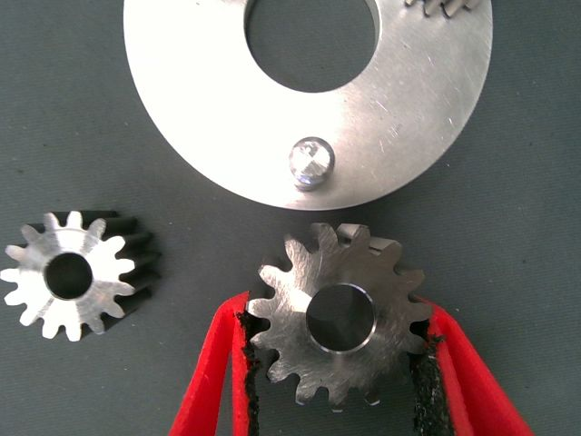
- Given 6.8 cm, is the point at 182,232 nearer the camera than that? (Y/N)
- N
- How far is the point at 15,143 from where the picture was taken in centimetres? Tell me briefly.
- Maybe 13.5 cm.
- Does the point at 403,141 lie beyond 30 cm of the camera? (Y/N)
- N
- What's the distance to the point at 309,211 from the camera position in centimetres? Answer in a sentence.
- It's roughly 14.5 cm from the lens.
- What's the depth of the point at 201,213 in this frame in centimetres? Tell me briefly.
- Approximately 14.3 cm.
